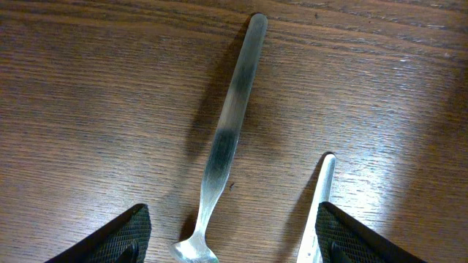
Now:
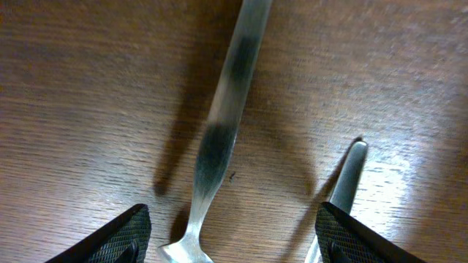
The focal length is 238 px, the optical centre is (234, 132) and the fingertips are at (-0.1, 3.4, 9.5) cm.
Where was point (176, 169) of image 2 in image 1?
[187, 179]
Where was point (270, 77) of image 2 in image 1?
[260, 108]
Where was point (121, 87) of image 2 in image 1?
[146, 115]
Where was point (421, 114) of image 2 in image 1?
[380, 135]
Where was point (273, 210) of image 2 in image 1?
[265, 214]
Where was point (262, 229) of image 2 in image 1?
[257, 231]
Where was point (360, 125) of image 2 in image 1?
[332, 144]
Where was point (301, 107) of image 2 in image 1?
[285, 130]
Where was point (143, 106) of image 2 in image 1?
[162, 130]
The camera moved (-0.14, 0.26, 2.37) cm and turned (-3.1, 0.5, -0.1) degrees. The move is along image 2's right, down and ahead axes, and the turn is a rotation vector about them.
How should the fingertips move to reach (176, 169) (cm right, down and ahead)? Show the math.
In image 1: (187, 179)
Lens distortion: small
With the camera's turn undone = (187, 179) rotated by (3.1, -0.5, 0.1) degrees = (185, 166)
Shift in x = 185 - 176 = 9 px, too small to triangulate
Depth by eye ≈ 9.6 cm
Right of the camera = (x - centre x) · depth / focal length = (176 - 234) · 9.6 / 238 = -2.3 cm
Down from the camera = (y - centre y) · depth / focal length = (169 - 132) · 9.6 / 238 = 1.5 cm
From the fingertips = (right, down, depth) - fingertips = (-2.3, 1.5, 9.6) - (-0.1, 3.4, 9.5) = (-2.2, -1.9, 0.1) cm
Between the fingers? maybe
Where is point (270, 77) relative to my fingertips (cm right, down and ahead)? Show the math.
In image 1: (260, 108)
Lens distortion: small
With the camera's turn undone = (260, 108) rotated by (3.1, -0.5, 0.1) degrees = (258, 95)
Shift in y = 95 - 77 = 18 px
Pixels from centre = 95 - 132 = -37 px
Depth = (focal length · move down - pixels from centre · move ahead) / shift = (238 · 0.26 - (-37) · 2.37) / 18 = (61.88 - (-87.69)) / 18 = 149.57 / 18 = 8.3 cm
Right of the camera = (x - centre x) · depth / focal length = (270 - 234) · 8.3 / 238 = 1.3 cm
Down from the camera = (y - centre y) · depth / focal length = (77 - 132) · 8.3 / 238 = -1.9 cm
From the fingertips = (right, down, depth) - fingertips = (1.3, -1.9, 8.3) - (-0.1, 3.4, 9.5) = (1.4, -5.3, -1.2) cm
Between the fingers? no
